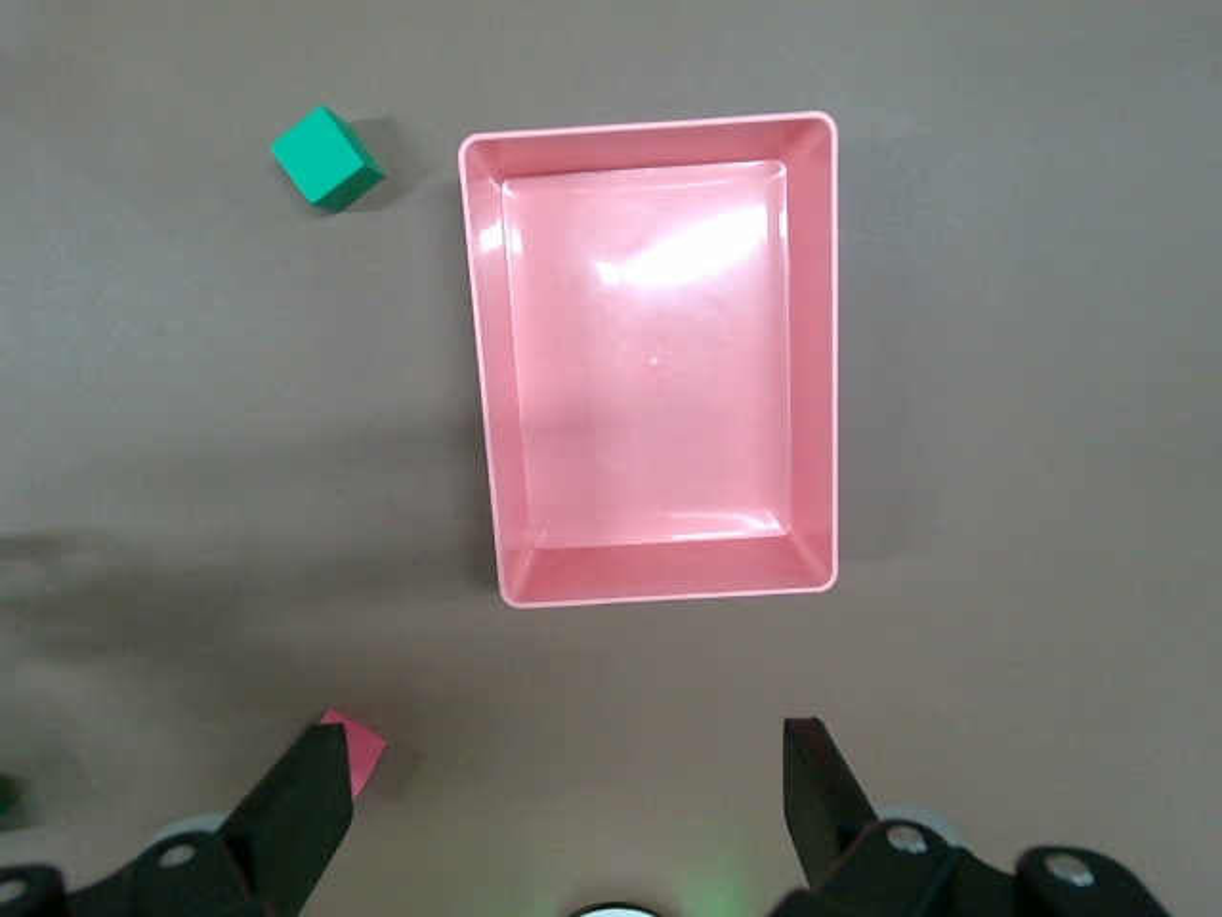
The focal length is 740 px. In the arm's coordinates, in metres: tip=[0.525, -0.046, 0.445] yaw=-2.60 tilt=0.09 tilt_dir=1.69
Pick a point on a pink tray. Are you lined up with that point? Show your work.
Pink tray: pixel (480, 365)
Going straight down, the gripper lands at: (616, 426)
Offset right in the image ~ -0.091 m
Offset up in the image ~ 0.057 m
Image right, in the arm's axes = (cos(yaw), sin(yaw)) = (cos(-2.60), sin(-2.60)) = (-0.857, -0.516)
Image up, in the arm's axes = (-sin(yaw), cos(yaw)) = (0.516, -0.857)
Move = offset right * image right + offset up * image up = -0.091 * (-0.857, -0.516) + 0.057 * (0.516, -0.857) = (0.107, -0.002) m
Goal = tip + move = (0.525, -0.046) + (0.107, -0.002) = (0.632, -0.048) m
Distance to move = sqrt(0.107**2 + (-0.002)**2) = 0.107 m
Lined up (within 0.02 m)? 0.107 >= 0.02, so no
